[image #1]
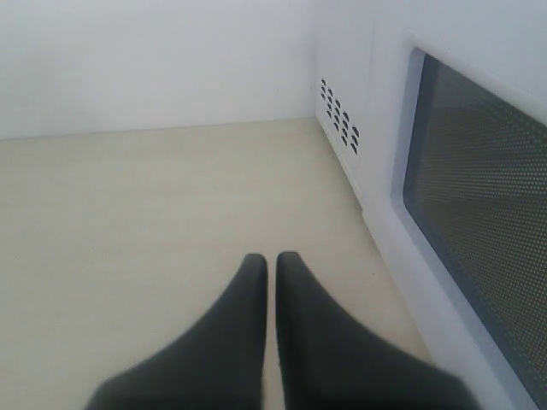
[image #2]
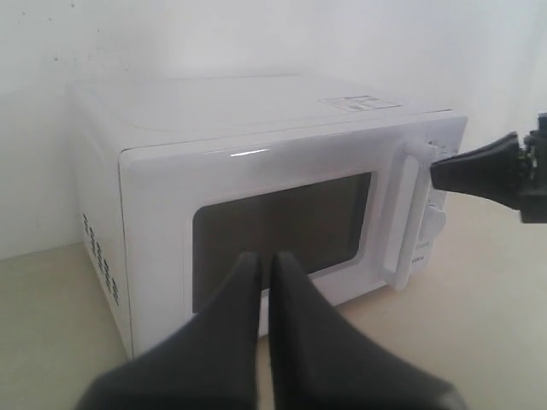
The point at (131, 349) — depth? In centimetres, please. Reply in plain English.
40.8 cm, roughly.
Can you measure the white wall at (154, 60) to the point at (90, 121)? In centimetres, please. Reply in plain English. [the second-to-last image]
13.9 cm
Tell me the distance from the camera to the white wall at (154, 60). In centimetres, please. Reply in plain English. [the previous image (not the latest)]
The camera is 59.2 cm from the white wall at (154, 60).
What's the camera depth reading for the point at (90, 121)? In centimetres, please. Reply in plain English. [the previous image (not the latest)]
Somewhere near 63.2 cm.
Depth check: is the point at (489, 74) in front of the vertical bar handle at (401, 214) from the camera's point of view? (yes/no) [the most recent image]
no
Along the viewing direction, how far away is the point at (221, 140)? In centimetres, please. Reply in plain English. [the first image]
It's 61.2 cm away.
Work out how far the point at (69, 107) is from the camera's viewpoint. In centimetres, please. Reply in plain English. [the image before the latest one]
Maybe 61.6 cm.
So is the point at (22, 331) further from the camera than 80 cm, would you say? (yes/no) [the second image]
no
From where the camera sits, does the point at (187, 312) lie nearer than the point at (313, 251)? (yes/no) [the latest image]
yes
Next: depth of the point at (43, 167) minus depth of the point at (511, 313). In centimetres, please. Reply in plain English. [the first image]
Roughly 32.6 cm farther from the camera.
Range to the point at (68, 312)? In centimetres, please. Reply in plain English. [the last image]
Depth: 51.8 cm.
